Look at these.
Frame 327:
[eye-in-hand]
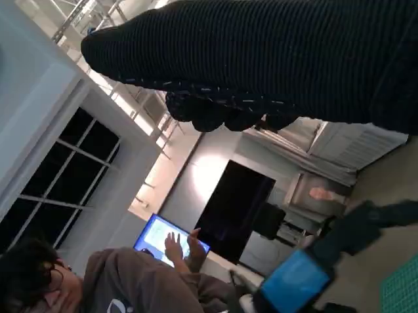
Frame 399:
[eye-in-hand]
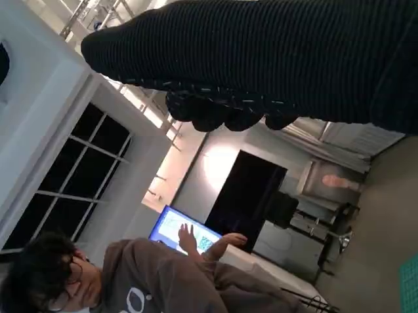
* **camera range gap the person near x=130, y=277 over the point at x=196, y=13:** 57.5 cm
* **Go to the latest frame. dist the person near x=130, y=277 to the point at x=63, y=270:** 15.3 cm
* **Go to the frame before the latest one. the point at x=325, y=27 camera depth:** 6.5 cm
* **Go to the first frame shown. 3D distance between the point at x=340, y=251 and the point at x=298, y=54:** 20.3 cm
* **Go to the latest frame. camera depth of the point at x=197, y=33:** 7.2 cm
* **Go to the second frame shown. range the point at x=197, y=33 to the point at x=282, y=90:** 2.8 cm
